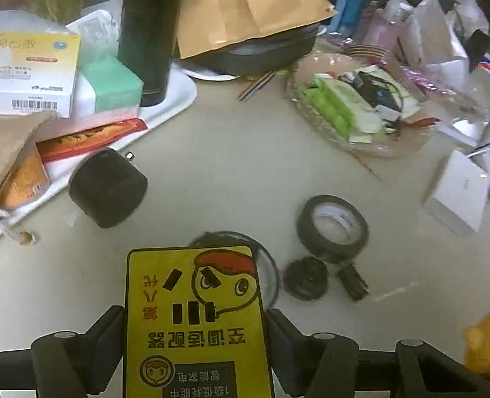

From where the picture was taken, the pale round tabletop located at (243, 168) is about forty-three centimetres away.
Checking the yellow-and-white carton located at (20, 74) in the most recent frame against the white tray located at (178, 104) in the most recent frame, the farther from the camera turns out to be the white tray.
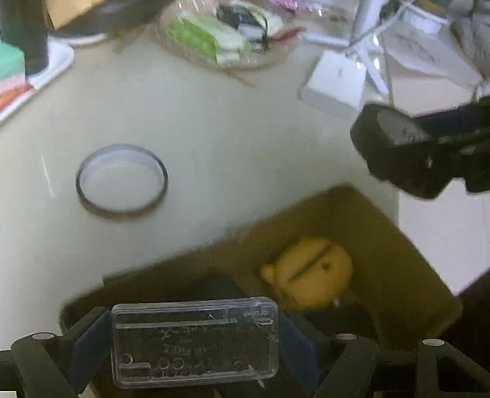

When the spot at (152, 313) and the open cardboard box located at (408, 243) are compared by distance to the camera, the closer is the spot at (152, 313).
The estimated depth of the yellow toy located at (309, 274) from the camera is twenty-eight centimetres.
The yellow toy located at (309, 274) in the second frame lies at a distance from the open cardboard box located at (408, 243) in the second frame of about eight centimetres.
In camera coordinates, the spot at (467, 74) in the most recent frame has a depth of one hundred thirty-two centimetres.
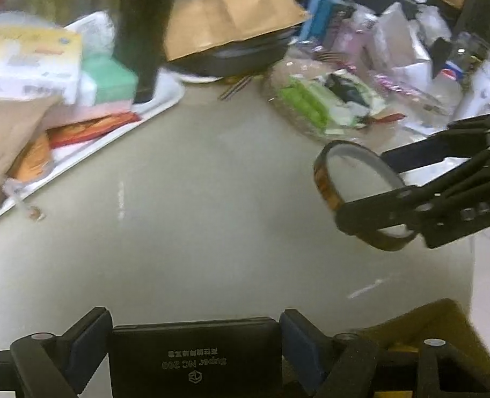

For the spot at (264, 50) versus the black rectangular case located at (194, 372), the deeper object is the spot at (264, 50).
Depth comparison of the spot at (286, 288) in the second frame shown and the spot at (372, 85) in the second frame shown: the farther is the spot at (372, 85) in the second frame shown.
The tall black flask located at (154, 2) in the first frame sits thirty-seven centimetres from the camera.
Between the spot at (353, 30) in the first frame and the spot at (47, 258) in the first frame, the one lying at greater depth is the spot at (353, 30) in the first frame.
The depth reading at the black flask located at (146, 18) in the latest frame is forty-two centimetres.
